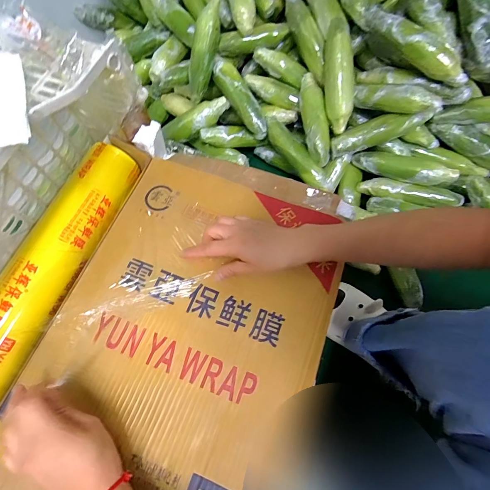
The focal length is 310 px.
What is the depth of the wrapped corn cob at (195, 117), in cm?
75.2
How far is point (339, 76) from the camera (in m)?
0.63
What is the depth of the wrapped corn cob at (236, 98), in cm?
74.1
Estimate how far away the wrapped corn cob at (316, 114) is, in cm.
69.9
